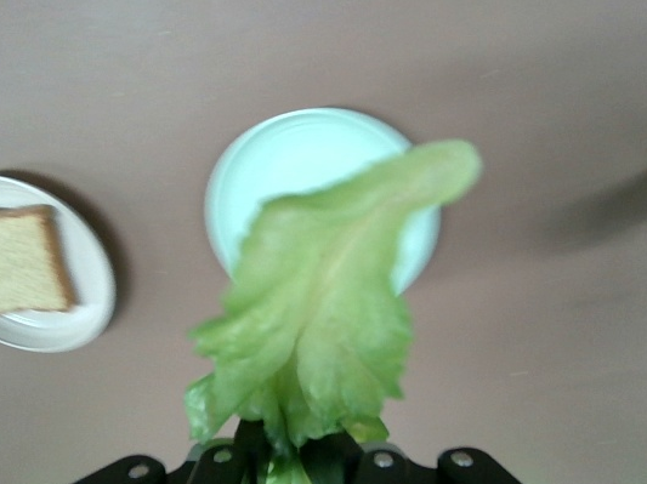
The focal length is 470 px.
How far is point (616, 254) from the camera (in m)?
0.435
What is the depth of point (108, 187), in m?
0.446
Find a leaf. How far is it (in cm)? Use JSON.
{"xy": [322, 311], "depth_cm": 12.5}
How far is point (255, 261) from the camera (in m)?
0.124
